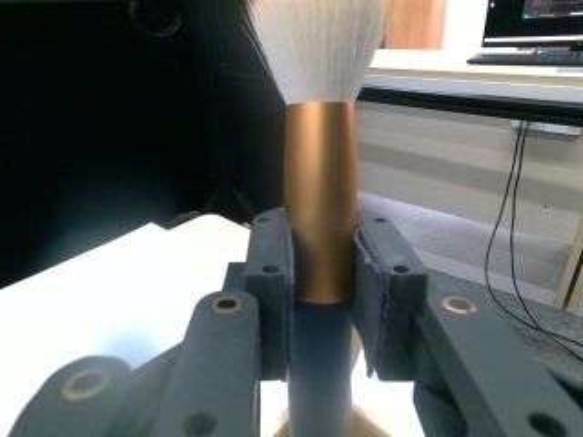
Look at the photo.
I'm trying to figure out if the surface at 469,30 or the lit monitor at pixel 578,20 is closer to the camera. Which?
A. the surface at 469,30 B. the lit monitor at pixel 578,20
B

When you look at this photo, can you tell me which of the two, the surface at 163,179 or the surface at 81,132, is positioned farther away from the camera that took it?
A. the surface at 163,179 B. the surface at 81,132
A

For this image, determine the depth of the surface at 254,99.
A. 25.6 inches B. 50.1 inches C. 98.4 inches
B

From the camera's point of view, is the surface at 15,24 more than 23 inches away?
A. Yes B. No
A

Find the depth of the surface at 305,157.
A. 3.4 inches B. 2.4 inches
A

